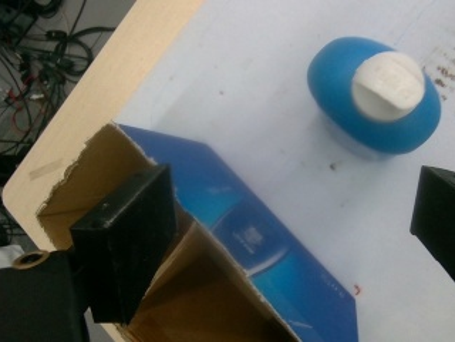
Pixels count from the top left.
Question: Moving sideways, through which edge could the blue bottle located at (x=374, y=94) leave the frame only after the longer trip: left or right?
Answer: left

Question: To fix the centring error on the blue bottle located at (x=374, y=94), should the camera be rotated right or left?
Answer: right

